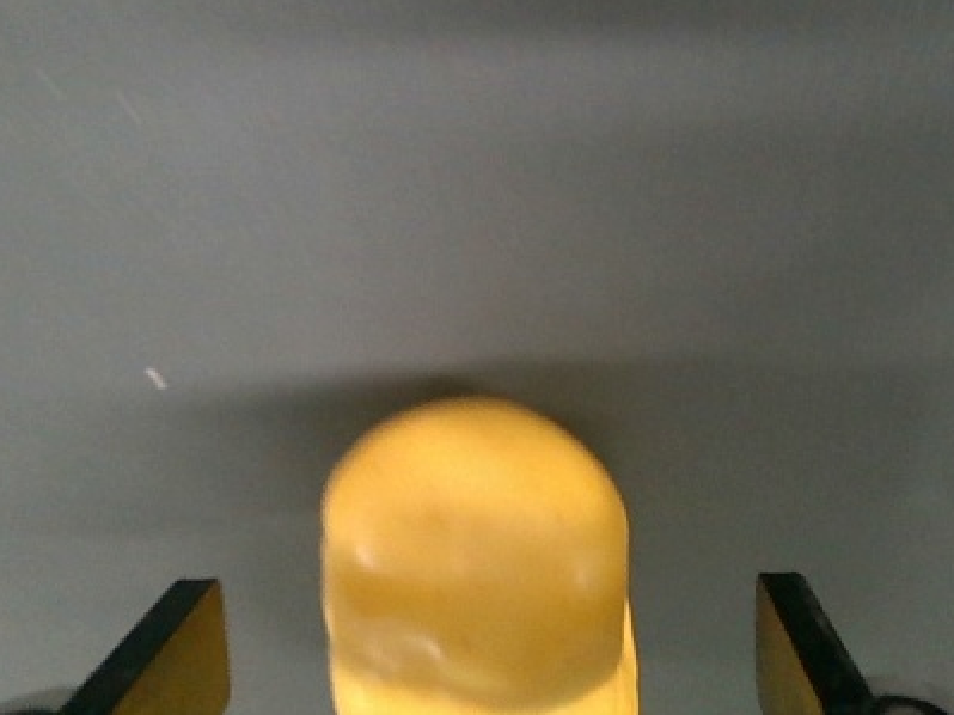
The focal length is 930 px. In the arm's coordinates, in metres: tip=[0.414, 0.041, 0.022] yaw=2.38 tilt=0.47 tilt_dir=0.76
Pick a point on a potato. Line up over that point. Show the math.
Potato: pixel (477, 642)
Going straight down, the gripper lands at: (494, 638)
Gap right in the image ≈ -0.002 m
Gap up in the image ≈ 0.011 m
Image right, in the arm's axes = (cos(yaw), sin(yaw)) = (cos(2.38), sin(2.38)) = (-0.724, 0.690)
Image up, in the arm's axes = (-sin(yaw), cos(yaw)) = (-0.690, -0.724)
Move = gap right * image right + gap up * image up = -0.002 * (-0.724, 0.690) + 0.011 * (-0.690, -0.724) = (-0.006, -0.009) m
Goal = tip + move = (0.414, 0.041) + (-0.006, -0.009) = (0.408, 0.032) m
Distance to move = sqrt((-0.006)^2 + (-0.009)^2) = 0.011 m
Lined up already (within 0.02 m)? 0.011 < 0.02, so yes
